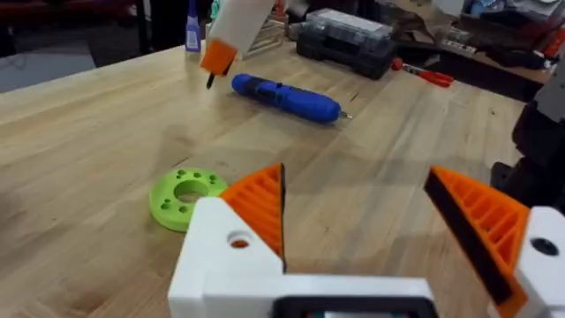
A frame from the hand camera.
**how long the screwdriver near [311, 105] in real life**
Approximately 0.232 m.

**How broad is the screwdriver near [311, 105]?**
Approximately 0.043 m.

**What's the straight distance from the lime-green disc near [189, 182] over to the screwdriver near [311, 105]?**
Approximately 0.266 m.

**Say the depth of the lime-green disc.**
Approximately 0.379 m.

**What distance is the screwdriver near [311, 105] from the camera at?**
Approximately 0.553 m.

